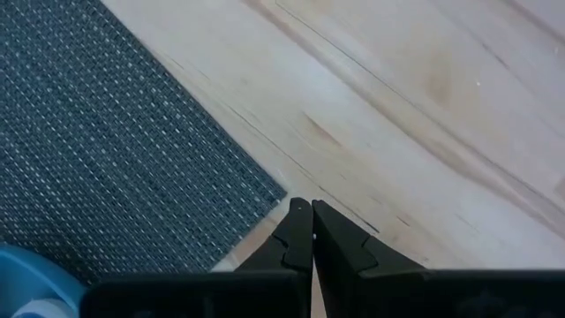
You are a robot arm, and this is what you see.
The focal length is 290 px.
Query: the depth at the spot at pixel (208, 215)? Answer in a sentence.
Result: It's roughly 15.5 cm from the lens.
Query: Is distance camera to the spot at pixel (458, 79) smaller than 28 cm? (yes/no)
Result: Yes
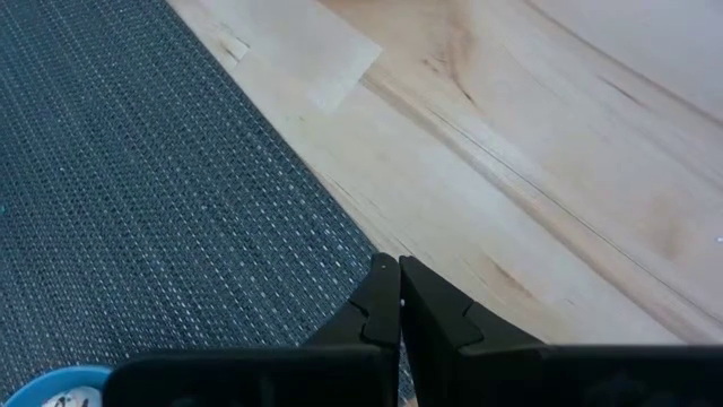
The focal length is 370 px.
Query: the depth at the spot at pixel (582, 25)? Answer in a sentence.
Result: It's roughly 15.8 cm from the lens.
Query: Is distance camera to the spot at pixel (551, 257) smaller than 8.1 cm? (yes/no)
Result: No
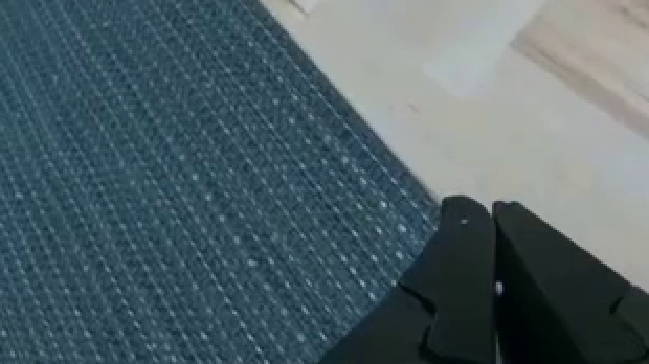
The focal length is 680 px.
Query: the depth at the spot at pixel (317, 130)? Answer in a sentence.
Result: It's roughly 23.3 cm from the lens.
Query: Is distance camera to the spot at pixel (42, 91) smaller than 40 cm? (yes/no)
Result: Yes
